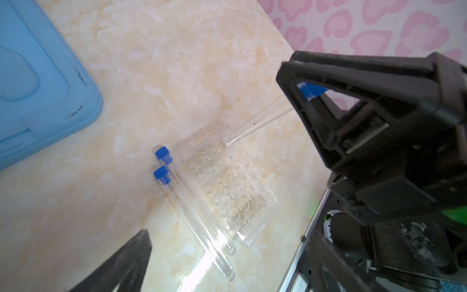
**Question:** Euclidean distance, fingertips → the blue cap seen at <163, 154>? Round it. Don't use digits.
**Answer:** fifteen centimetres

